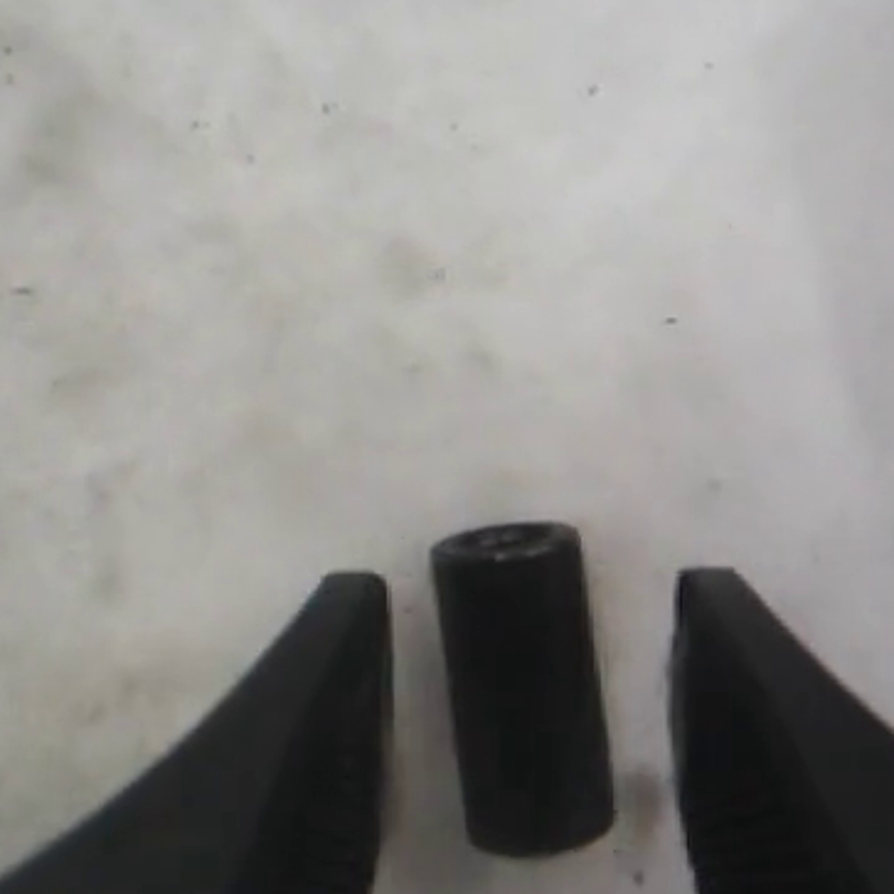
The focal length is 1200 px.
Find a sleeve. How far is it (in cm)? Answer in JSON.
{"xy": [523, 700], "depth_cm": 13.2}
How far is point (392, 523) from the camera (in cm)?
14.6
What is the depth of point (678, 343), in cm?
15.3
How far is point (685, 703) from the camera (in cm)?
11.2
